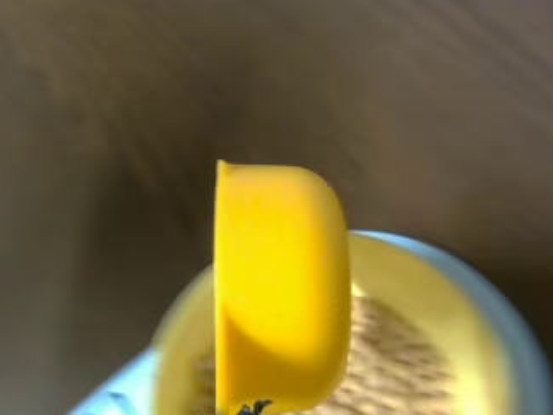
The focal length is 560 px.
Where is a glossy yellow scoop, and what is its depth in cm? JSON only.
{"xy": [279, 227], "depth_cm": 11.7}
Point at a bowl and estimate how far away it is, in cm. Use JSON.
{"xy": [410, 275], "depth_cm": 19.5}
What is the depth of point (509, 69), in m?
0.300
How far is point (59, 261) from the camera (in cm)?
34.8
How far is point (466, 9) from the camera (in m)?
0.324
